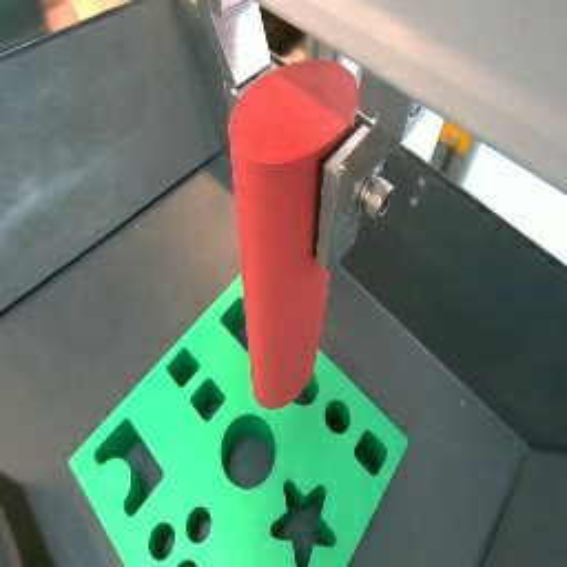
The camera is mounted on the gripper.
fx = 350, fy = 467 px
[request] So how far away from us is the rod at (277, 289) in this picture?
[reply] Maybe 142 millimetres.
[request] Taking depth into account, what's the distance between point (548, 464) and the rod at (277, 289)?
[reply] 375 millimetres
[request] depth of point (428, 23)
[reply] Roughly 67 millimetres.
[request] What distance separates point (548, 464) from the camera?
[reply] The camera is 352 millimetres from point (548, 464).
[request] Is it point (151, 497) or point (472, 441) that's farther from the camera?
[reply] Point (472, 441) is deeper.
